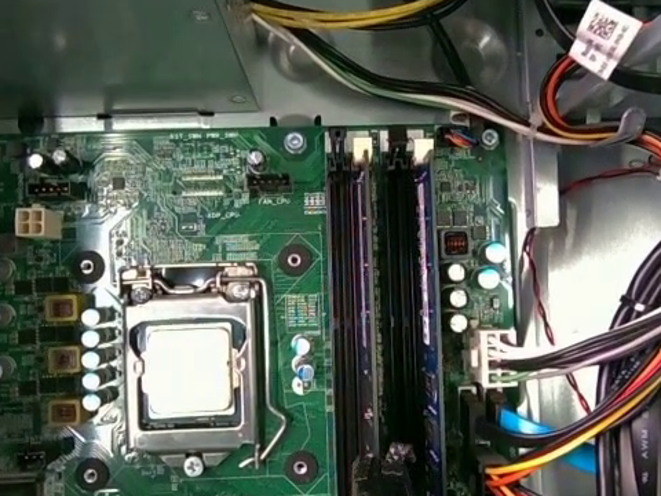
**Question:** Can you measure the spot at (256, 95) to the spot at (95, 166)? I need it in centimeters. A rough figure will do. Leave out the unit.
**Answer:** 6

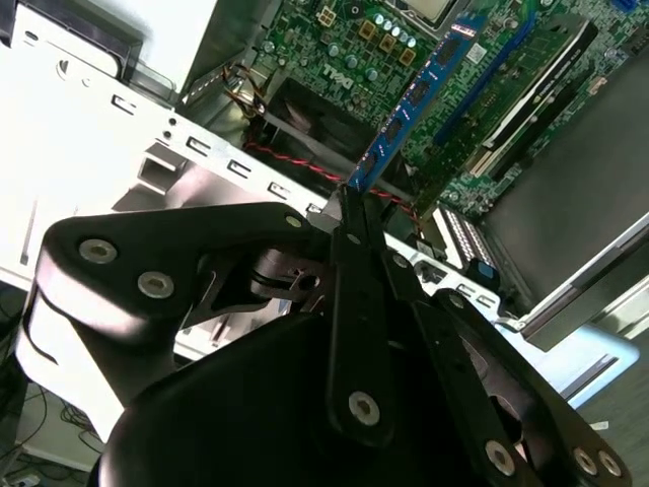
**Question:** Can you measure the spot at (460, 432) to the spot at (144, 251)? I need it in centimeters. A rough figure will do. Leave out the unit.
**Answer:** 7

